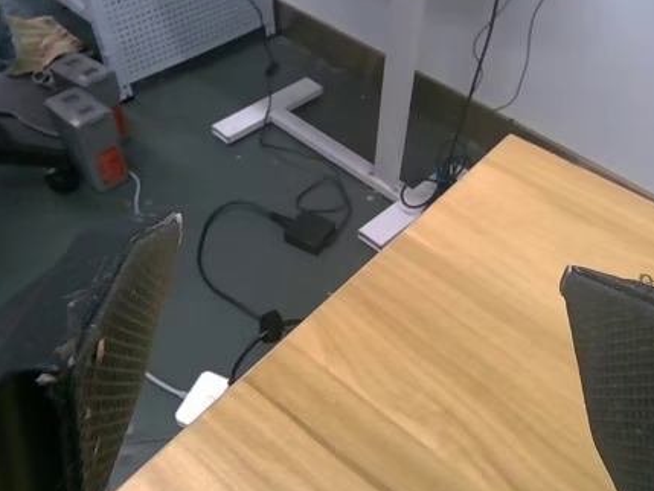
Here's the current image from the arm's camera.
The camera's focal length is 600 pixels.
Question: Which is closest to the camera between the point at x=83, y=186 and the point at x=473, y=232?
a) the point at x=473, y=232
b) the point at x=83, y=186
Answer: a

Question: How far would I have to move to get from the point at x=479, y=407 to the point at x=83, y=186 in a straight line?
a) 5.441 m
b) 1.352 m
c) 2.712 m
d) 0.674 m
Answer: b

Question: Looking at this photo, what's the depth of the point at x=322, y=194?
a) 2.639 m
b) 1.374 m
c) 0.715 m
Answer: b

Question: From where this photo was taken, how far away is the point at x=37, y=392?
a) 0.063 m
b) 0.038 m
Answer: a

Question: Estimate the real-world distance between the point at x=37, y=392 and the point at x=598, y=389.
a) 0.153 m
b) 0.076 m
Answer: b

